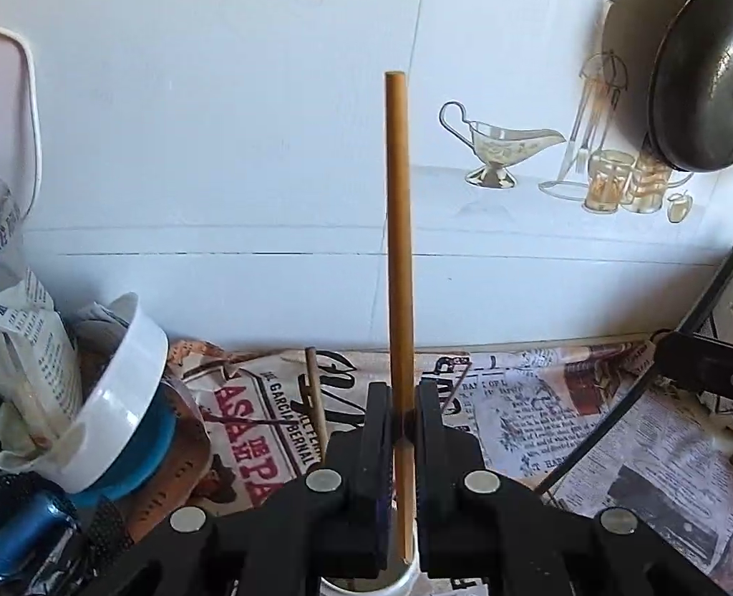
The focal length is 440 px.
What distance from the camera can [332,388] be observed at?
50.2 centimetres

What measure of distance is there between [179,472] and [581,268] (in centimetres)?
49.1

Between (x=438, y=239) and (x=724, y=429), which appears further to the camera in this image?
(x=724, y=429)

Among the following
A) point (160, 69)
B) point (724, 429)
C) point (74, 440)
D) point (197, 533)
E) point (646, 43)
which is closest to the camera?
point (197, 533)

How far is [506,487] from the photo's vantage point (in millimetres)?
74

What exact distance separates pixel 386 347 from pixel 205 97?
32.8 cm

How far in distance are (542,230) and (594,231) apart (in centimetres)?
7.3

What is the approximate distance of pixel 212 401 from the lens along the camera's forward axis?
18.26 inches

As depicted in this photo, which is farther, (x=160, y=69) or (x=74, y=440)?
(x=160, y=69)

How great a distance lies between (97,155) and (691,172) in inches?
25.37

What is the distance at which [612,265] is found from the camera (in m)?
0.49

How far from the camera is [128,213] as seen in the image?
361 mm

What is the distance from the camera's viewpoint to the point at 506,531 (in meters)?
0.06

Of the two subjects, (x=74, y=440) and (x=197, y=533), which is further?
(x=74, y=440)

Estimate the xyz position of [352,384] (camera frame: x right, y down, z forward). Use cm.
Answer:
(-1.7, 10.0, 50.5)

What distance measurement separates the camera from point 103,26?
258 mm

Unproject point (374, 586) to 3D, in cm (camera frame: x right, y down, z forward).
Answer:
(0.1, 19.7, 25.4)

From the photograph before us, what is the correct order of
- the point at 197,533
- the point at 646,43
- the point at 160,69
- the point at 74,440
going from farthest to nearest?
the point at 646,43 > the point at 160,69 > the point at 74,440 > the point at 197,533

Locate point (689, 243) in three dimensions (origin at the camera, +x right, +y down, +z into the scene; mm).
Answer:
(445, -73, 487)

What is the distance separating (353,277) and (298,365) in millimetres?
110

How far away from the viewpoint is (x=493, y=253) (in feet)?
1.48

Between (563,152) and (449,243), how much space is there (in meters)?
0.15

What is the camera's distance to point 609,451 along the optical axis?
0.45m
